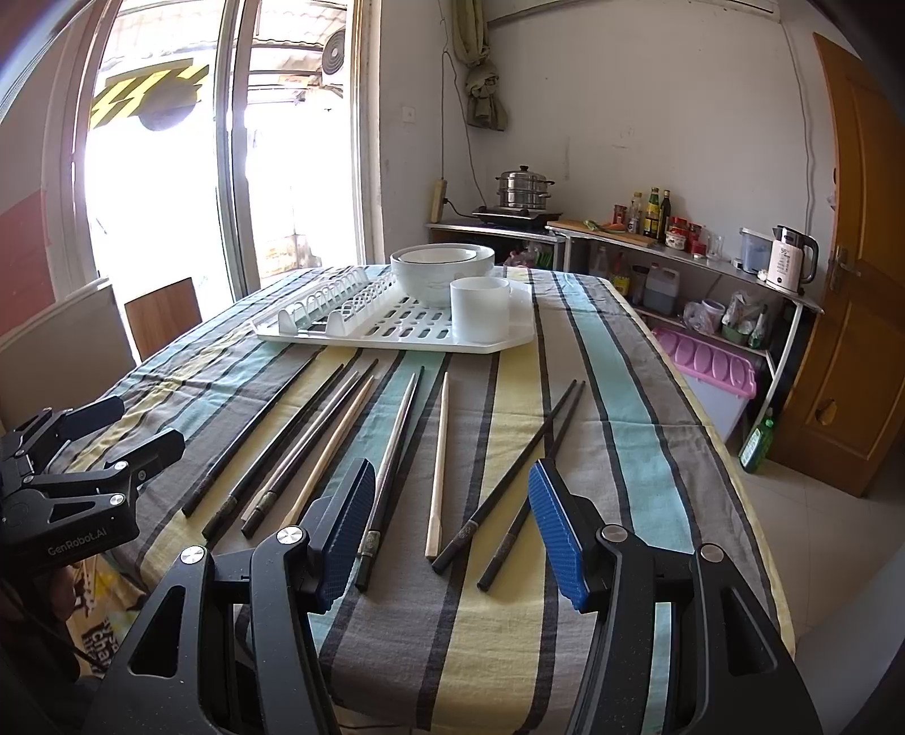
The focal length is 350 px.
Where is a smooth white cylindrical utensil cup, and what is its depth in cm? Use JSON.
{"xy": [479, 299], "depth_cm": 36.0}
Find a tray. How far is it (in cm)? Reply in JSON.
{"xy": [334, 315], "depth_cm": 40.3}
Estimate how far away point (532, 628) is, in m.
0.137
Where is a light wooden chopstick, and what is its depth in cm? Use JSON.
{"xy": [435, 529], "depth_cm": 19.2}
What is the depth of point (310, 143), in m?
2.534
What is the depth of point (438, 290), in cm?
46.1
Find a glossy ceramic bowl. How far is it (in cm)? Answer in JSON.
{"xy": [425, 271], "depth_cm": 44.4}
